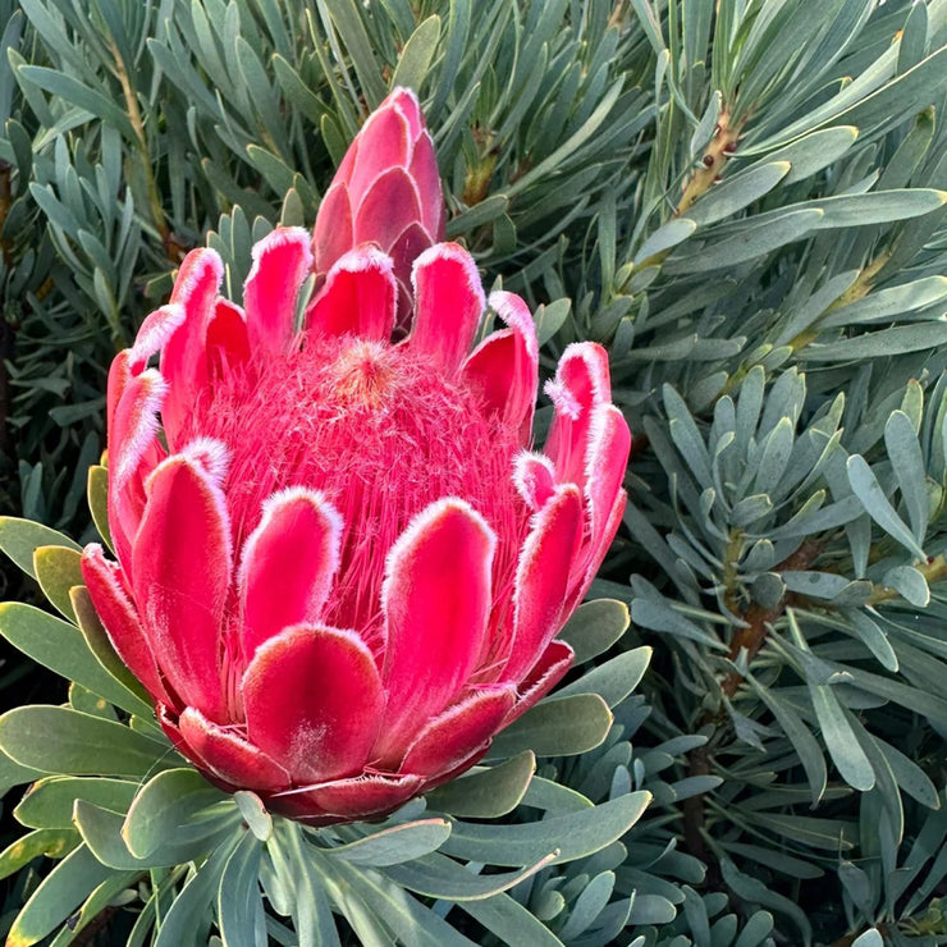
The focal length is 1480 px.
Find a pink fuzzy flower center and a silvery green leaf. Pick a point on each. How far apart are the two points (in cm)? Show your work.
Pink fuzzy flower center: pixel (364, 453), depth ≈ 26.5 cm
Silvery green leaf: pixel (547, 833), depth ≈ 26.8 cm
Difference across the image ≈ 7.6 cm
Depth difference = 26.8 − 26.5 = 0.3 cm
Distance = √(difference across the image² + depth difference²) = √(7.6² + 0.3²) = 7.6 cm
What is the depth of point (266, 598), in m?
0.23
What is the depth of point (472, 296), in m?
0.30
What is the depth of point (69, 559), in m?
0.27
